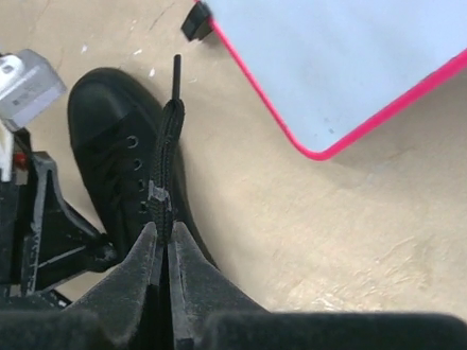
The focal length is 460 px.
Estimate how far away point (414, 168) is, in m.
0.305
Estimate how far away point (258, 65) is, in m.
0.297
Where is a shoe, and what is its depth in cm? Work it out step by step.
Location: (113, 106)
Opposite edges: (103, 224), (118, 70)
Size in the image = √((118 − 103)² + (224 − 70)²) = 155 px
True size ≈ 12.3 cm
Depth = focal length × true size ÷ size in the image = 460 × 12.3 ÷ 155 = 36.5 cm
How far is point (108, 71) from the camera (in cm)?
36.2
